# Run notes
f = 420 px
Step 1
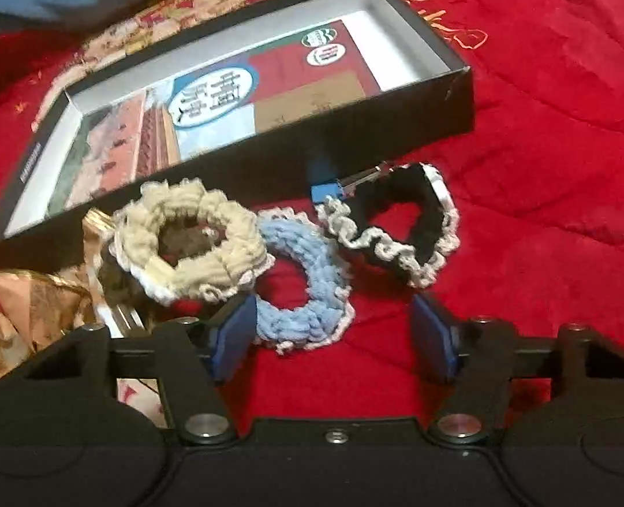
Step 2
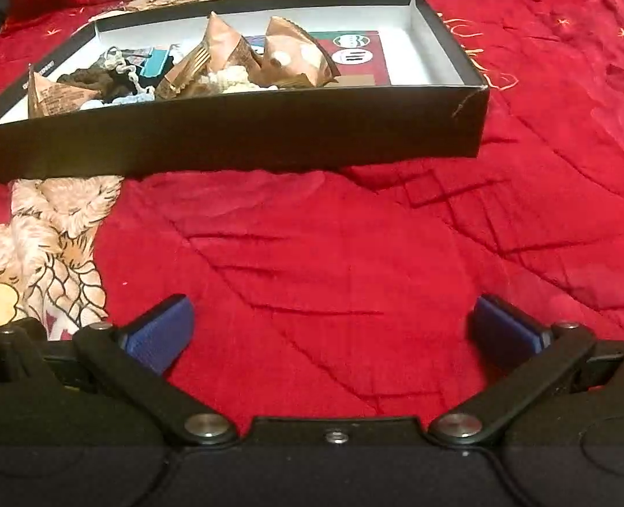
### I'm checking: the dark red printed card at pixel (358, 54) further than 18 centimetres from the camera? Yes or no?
yes

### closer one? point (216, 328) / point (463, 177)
point (216, 328)

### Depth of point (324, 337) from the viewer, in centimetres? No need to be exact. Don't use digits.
fifteen centimetres

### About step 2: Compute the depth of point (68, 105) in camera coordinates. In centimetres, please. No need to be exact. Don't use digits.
twenty-two centimetres

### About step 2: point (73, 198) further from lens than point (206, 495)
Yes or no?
yes

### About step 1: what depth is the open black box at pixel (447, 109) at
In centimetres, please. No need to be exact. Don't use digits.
twenty centimetres

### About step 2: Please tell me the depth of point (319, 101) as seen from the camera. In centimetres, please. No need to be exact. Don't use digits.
eighteen centimetres

